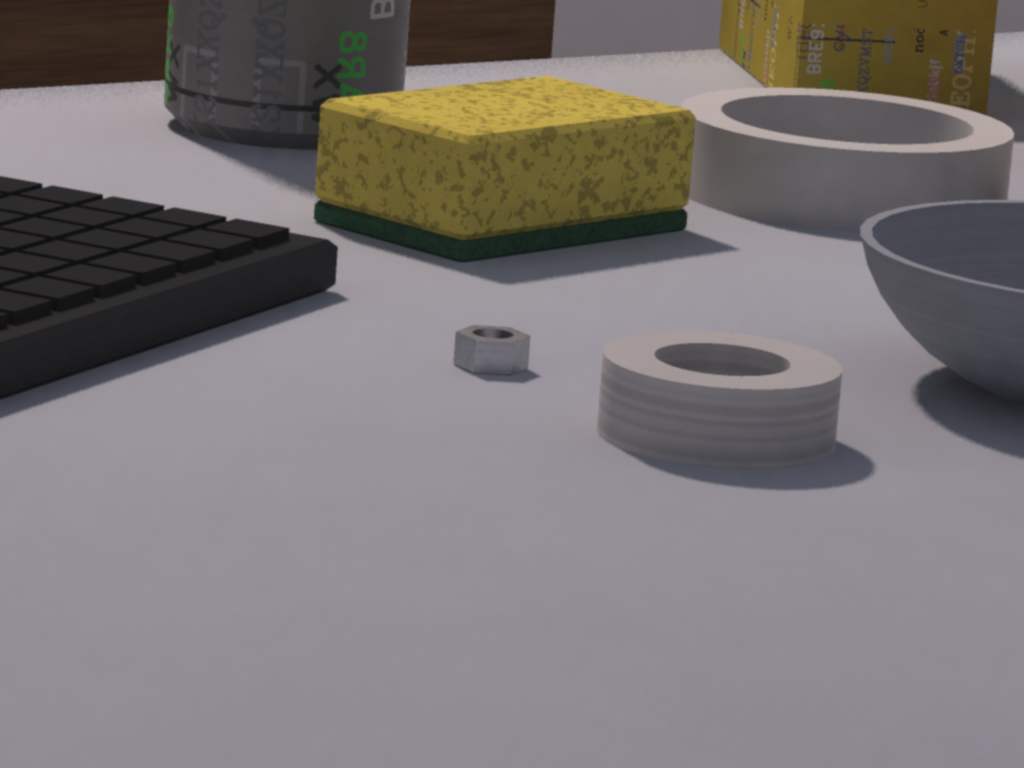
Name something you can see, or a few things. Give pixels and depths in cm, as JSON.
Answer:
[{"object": "nut", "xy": [491, 350], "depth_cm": 109.1}]

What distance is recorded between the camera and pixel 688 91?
1503 millimetres

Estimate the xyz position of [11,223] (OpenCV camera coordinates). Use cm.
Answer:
(-12.9, -4.1, 114.7)

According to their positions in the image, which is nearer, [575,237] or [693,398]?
[693,398]

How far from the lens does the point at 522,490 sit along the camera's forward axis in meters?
0.99

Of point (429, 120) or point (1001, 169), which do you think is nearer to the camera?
point (429, 120)

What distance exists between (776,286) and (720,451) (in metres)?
0.20

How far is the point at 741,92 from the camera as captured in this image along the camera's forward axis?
1369mm

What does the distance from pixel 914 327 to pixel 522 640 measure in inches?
9.64

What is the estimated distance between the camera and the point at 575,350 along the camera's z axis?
3.690ft

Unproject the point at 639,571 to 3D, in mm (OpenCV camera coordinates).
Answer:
(27, 39, 934)

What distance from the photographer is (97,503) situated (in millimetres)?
955

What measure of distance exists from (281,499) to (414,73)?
21.49 inches

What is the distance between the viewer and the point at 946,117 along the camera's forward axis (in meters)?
1.36

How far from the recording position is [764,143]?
129.7 cm

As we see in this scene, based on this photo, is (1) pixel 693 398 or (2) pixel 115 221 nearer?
(1) pixel 693 398

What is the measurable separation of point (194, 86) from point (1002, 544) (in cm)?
44.8

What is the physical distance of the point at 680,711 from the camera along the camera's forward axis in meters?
0.84
